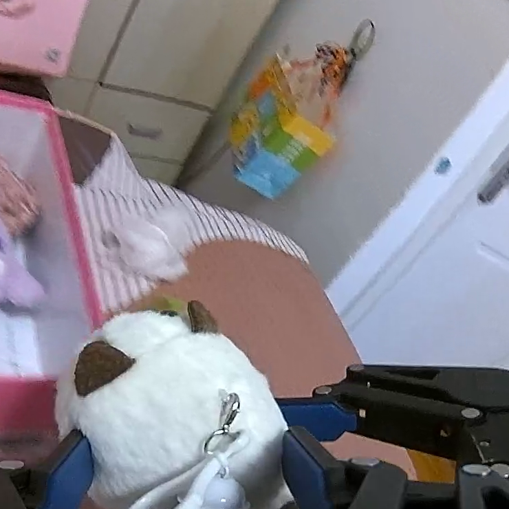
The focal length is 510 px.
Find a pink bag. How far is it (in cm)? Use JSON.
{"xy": [1, 3], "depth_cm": 77.3}
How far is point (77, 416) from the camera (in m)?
0.152
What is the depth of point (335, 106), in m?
0.954
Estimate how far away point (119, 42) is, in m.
1.054
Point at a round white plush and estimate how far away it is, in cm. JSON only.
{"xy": [146, 425], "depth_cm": 14.3}
